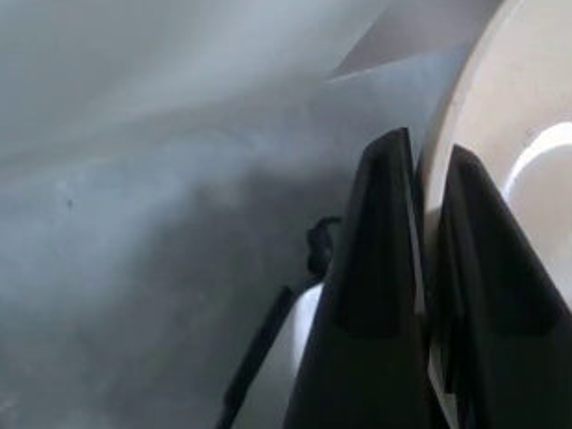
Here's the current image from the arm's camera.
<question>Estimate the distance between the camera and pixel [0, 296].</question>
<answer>About 74.6 centimeters.</answer>
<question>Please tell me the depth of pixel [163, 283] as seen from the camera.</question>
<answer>About 78.4 centimeters.</answer>
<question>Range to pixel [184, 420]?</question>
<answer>About 79.1 centimeters.</answer>
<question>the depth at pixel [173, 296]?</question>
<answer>About 78.6 centimeters.</answer>
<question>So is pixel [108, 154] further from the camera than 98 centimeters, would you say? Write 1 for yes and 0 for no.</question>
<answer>0</answer>
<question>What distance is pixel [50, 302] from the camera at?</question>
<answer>About 75.7 centimeters.</answer>
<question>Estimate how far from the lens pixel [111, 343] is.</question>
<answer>About 77.1 centimeters.</answer>
